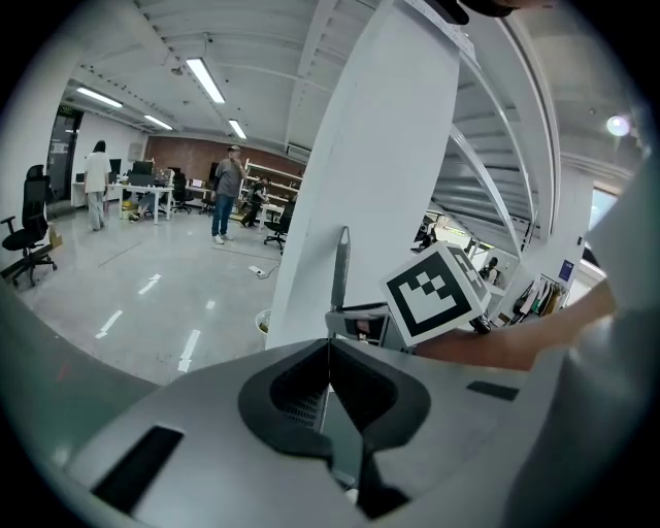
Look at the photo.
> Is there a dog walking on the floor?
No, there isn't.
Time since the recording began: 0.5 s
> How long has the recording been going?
The recording has been going for 0.5 s.
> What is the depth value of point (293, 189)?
4.35 meters.
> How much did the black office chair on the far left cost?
I can't tell the chair's price from the photo.
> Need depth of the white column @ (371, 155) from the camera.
0.19 meters.
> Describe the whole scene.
A wide, fisheye view shows an indoor workspace with a shiny pale floor, desks, office chairs and ceiling lights. A few people are in the background, and a large white pillar stands near the middle. In front are black gripper jaws, with an arm and a cube bearing a black-and-white marker on the right.
